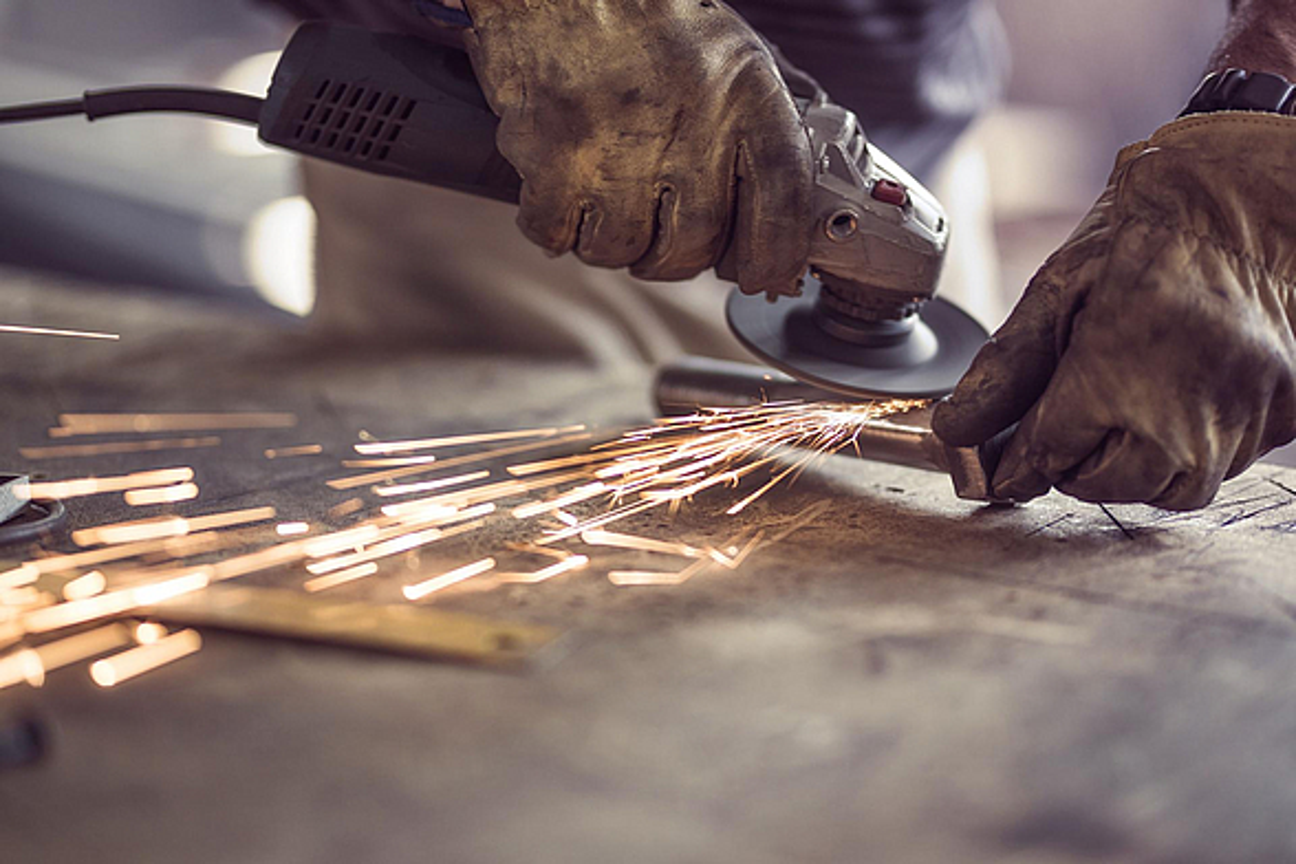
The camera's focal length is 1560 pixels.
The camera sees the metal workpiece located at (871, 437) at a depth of 73.2 centimeters.
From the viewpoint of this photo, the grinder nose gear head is 70.0 centimeters away.
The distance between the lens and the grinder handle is 71.5 centimeters.
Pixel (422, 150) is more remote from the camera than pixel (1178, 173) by 9.5 centimeters.
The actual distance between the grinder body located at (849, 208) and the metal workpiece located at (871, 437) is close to 11.2 centimeters.
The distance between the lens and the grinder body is 68.7 centimeters.
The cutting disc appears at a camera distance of 73.2 centimeters.
